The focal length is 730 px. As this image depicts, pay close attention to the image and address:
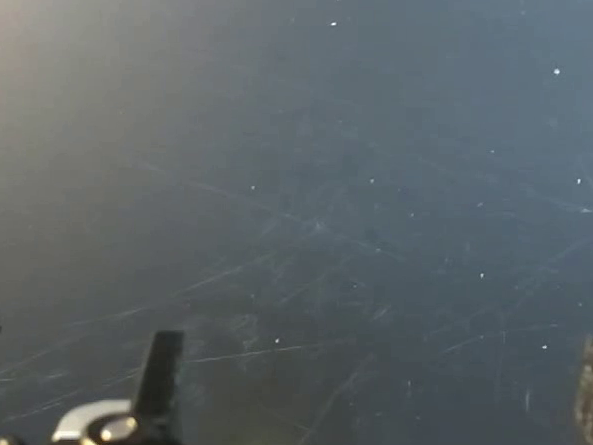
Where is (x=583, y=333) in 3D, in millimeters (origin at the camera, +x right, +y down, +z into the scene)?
(162, 63, 424)

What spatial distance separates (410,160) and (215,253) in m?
0.119

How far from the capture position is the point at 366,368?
1.379 ft

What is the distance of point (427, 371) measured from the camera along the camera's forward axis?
422 mm

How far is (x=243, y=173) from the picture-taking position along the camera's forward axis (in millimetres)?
405

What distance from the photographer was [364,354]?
0.419 meters

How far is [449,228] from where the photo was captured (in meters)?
0.413

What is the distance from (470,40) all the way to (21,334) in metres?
0.296

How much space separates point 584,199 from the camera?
415 millimetres

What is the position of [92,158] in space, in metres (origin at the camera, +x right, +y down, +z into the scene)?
(-0.112, -0.035, 0.401)

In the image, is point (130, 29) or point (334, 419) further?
point (334, 419)

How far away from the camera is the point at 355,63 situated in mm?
401

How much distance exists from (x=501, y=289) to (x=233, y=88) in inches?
7.32

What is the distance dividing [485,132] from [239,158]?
0.438ft

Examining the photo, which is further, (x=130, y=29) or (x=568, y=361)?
(x=568, y=361)

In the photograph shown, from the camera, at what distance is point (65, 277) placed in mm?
407

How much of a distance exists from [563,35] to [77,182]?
0.891ft

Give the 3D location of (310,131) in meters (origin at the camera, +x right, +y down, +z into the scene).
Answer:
(0.007, -0.049, 0.404)

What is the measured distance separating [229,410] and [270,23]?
21.7cm

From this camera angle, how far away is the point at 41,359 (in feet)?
1.349
